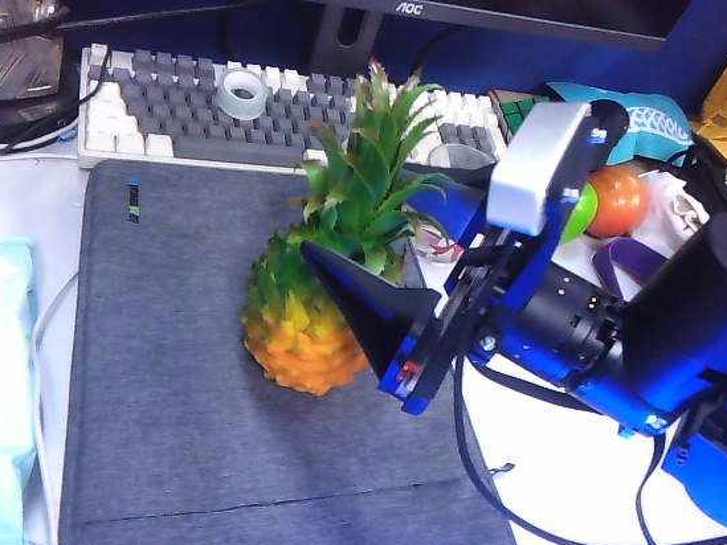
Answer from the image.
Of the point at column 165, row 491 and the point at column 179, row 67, the point at column 179, row 67 is higher.
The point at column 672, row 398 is 0.193 m above the table.
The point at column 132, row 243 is 0.023 m above the table.
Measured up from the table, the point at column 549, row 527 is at 0.000 m.
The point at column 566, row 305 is 0.199 m above the table.
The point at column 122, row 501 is 0.024 m above the table.
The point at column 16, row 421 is 0.047 m above the table.
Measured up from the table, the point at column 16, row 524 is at 0.039 m.
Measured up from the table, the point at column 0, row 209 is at 0.000 m.
